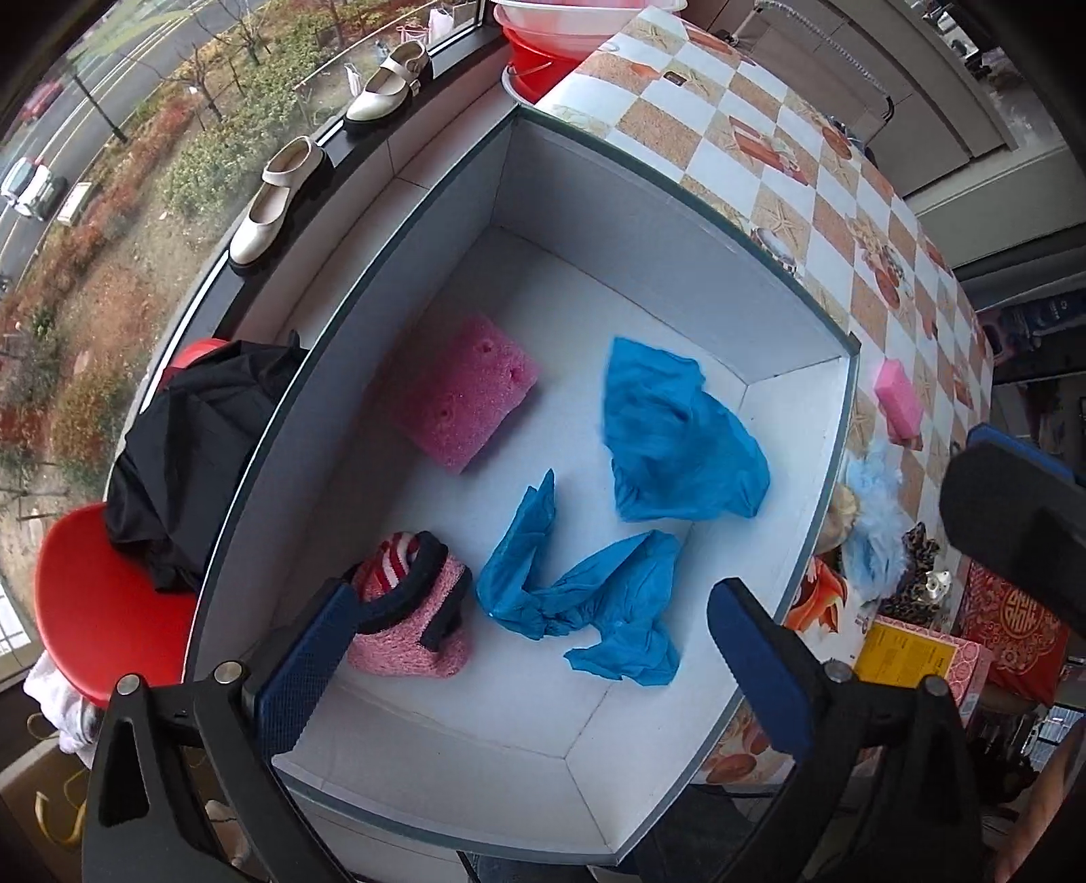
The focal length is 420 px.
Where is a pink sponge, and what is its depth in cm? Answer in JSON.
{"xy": [462, 401], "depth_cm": 19.3}
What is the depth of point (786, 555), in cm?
15.7
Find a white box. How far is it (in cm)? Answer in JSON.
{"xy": [801, 408], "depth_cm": 18.9}
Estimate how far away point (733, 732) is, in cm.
24.6
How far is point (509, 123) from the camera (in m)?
0.130
